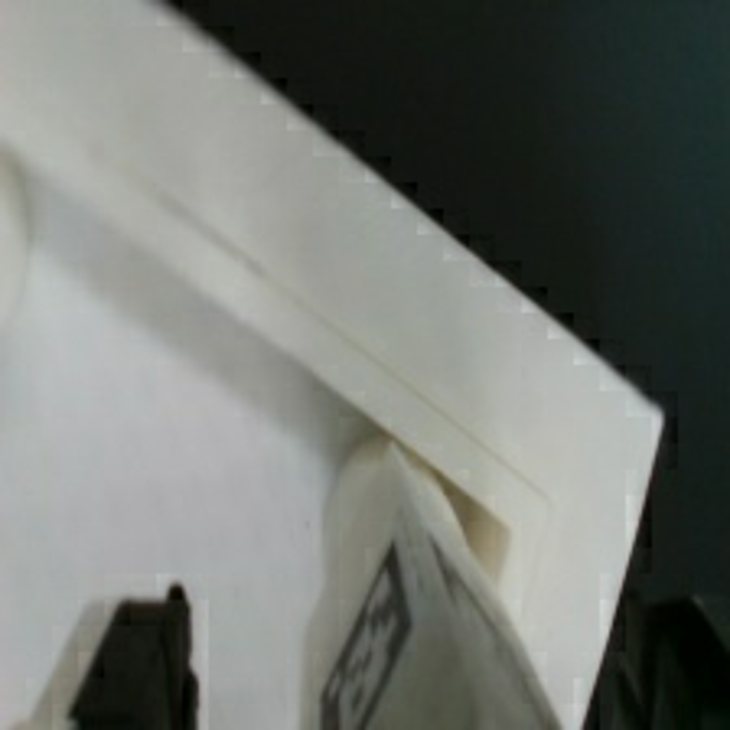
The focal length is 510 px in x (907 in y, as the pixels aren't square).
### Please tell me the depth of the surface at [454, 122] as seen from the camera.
13.6 cm.

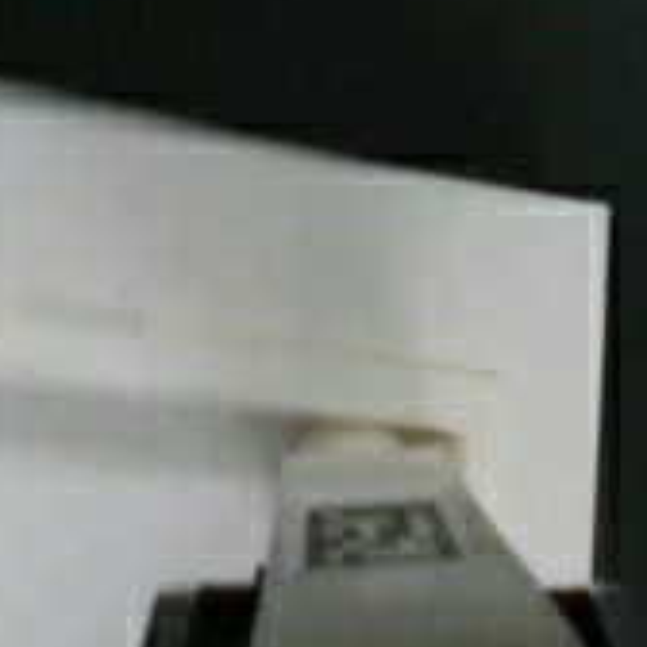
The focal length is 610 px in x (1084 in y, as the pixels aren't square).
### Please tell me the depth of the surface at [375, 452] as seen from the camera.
12.1 cm.

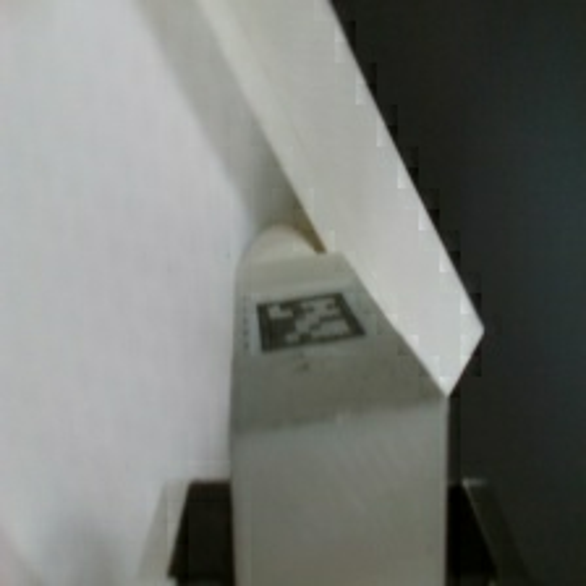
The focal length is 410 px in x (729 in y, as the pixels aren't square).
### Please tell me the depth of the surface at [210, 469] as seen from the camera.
15.8 cm.

